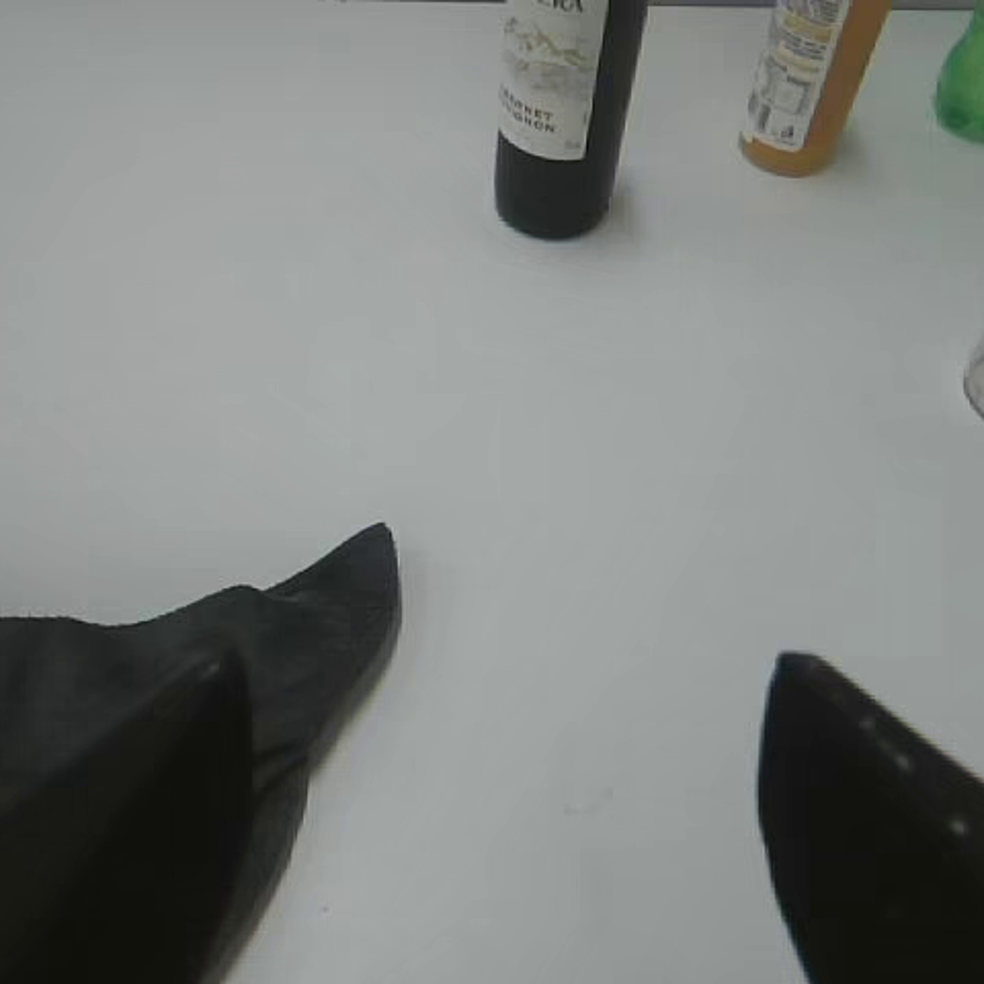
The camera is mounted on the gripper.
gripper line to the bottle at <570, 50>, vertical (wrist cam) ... Up: 0.086 metres.
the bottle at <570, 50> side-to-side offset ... Right: 0.028 metres.
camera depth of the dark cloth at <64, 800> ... 0.085 metres.
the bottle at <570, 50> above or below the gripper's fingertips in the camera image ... Above.
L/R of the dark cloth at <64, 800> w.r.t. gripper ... Left.
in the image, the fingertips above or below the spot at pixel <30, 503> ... Below.
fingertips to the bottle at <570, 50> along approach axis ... 0.323 metres.
